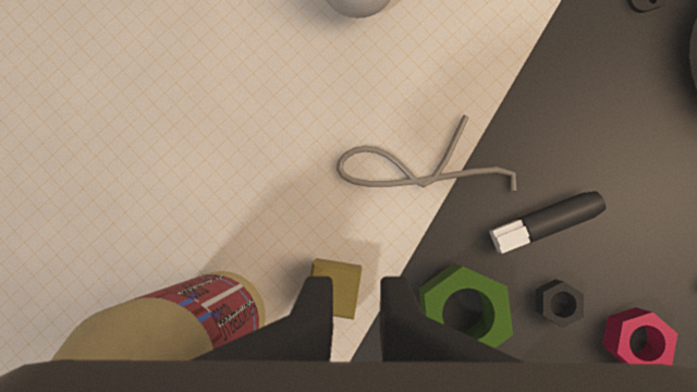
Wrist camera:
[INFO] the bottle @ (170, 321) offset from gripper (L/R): 2 inches left
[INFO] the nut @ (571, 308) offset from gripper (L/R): 4 inches right
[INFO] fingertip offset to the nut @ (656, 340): 6 inches right, 3 inches down, 3 inches forward
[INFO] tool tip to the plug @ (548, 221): 5 inches
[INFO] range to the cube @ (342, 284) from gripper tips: 4 inches
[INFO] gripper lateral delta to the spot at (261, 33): 2 inches left
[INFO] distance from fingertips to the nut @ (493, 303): 4 inches
